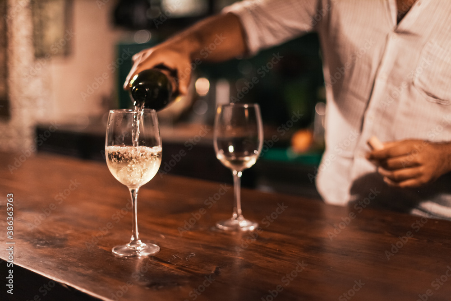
direct distance the spot at pixel (429, 26)–the glass stem @ (135, 217) = 0.8 m
the wine glass @ (133, 163) distance to camera = 1.0 m
the spot at pixel (448, 38) or the glass base @ (136, 249) in front = The glass base @ (136, 249)
the glass stem @ (135, 217) distance from lens = 1.0 m
